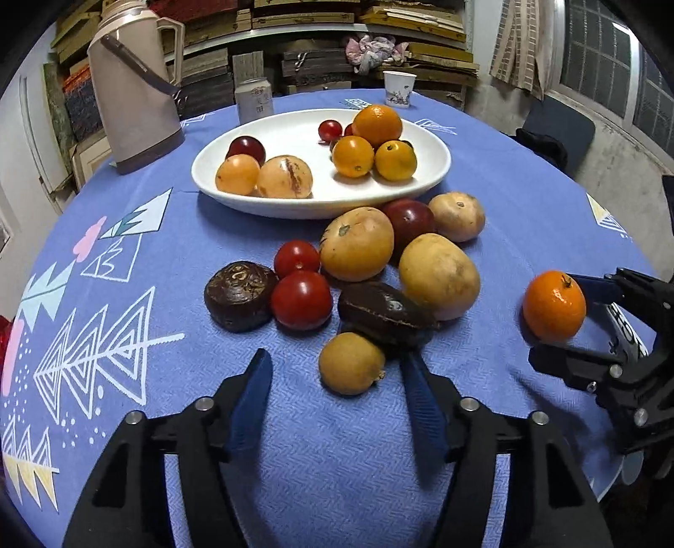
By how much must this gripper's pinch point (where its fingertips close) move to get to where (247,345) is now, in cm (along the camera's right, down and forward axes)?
(-4.8, -0.4, 0.0)

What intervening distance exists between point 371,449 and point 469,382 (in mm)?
60

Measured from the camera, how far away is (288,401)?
0.370 ft

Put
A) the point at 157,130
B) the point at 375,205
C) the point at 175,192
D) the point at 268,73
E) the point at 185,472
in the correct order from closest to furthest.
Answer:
the point at 185,472
the point at 375,205
the point at 175,192
the point at 157,130
the point at 268,73

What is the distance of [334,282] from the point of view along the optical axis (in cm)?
15.5

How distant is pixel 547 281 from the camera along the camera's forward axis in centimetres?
11.5

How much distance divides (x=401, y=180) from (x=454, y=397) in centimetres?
18.9

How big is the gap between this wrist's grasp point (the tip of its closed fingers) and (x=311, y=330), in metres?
0.019

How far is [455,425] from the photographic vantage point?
0.214 feet

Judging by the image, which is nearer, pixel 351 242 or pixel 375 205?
pixel 351 242

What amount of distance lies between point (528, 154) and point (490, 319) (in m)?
0.417

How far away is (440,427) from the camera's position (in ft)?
0.226

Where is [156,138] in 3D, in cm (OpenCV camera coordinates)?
(-32.9, -26.9, 32.2)

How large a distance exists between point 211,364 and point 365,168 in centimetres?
19.1

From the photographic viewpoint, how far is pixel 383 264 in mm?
139

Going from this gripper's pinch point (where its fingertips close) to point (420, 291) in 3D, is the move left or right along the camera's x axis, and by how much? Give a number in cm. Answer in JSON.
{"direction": "right", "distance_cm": 3.7}

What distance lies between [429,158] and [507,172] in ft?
0.462

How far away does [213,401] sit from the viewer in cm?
7.3

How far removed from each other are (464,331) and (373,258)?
6.7 cm

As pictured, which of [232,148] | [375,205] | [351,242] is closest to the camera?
[351,242]

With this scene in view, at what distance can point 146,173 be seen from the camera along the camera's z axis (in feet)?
1.012

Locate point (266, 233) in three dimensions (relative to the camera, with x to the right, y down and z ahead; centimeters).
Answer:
(-5.5, -4.0, 18.8)

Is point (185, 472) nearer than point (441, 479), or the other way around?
point (185, 472)

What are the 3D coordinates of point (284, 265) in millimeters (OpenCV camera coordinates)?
(-29, -12, 139)

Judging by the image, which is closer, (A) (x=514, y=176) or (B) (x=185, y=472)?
(B) (x=185, y=472)

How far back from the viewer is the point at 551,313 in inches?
4.24

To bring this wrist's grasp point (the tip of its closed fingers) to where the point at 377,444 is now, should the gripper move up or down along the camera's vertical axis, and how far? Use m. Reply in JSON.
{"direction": "down", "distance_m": 0.035}
